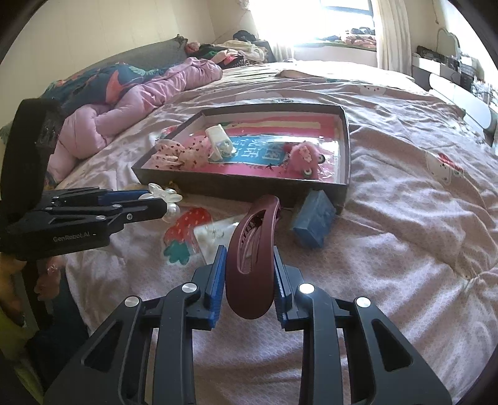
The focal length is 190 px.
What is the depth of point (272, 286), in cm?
9.2
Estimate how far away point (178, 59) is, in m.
1.560
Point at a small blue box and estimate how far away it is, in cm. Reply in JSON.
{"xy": [312, 222], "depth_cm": 13.9}
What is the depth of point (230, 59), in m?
1.619
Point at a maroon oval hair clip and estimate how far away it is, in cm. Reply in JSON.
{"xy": [248, 276], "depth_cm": 10.1}
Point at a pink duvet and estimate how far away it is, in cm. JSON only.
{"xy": [94, 125], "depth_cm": 54.0}
